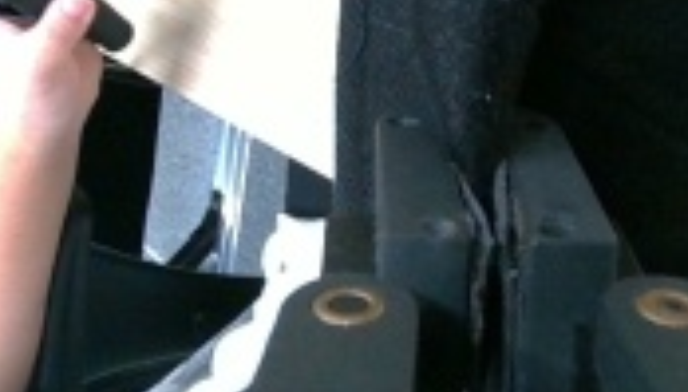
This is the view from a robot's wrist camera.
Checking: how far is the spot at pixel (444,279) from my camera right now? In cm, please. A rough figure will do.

approx. 8cm

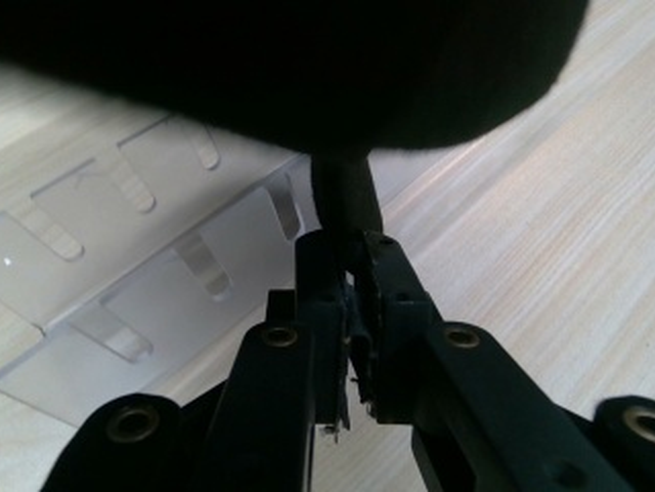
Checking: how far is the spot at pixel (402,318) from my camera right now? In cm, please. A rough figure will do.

approx. 8cm

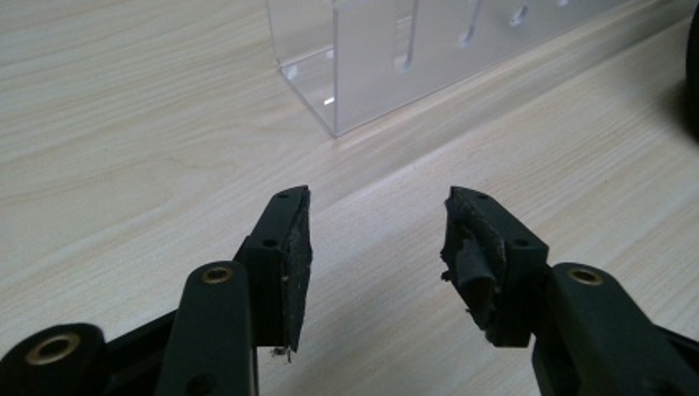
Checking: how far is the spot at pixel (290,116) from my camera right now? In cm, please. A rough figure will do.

approx. 20cm

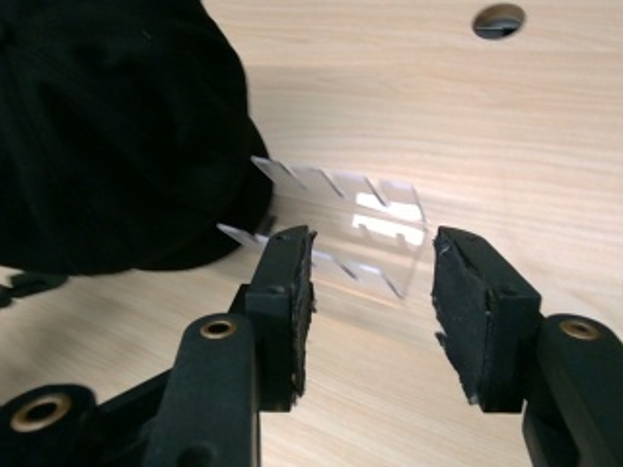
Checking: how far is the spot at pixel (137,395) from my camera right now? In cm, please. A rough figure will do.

approx. 7cm

